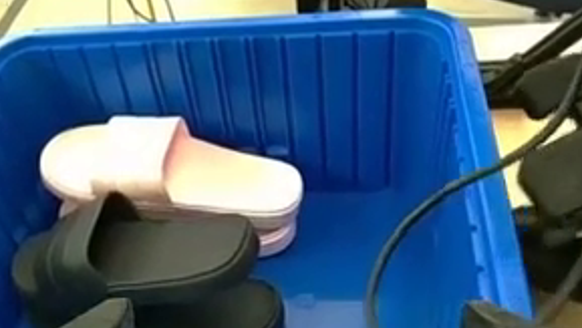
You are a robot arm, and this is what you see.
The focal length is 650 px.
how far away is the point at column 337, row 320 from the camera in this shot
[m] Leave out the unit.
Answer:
0.583
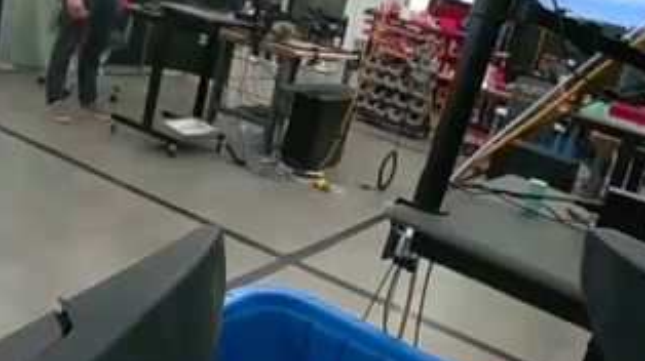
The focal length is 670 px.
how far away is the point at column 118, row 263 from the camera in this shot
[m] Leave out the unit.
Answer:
2.844
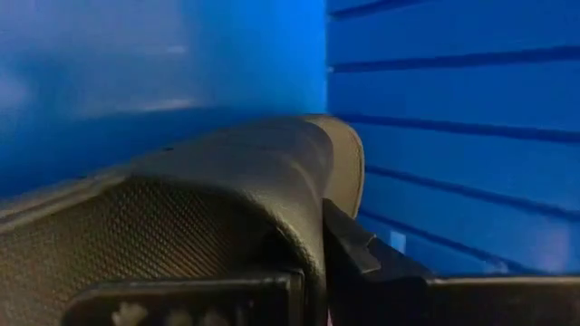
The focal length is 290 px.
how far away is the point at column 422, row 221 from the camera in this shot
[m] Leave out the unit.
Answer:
0.178
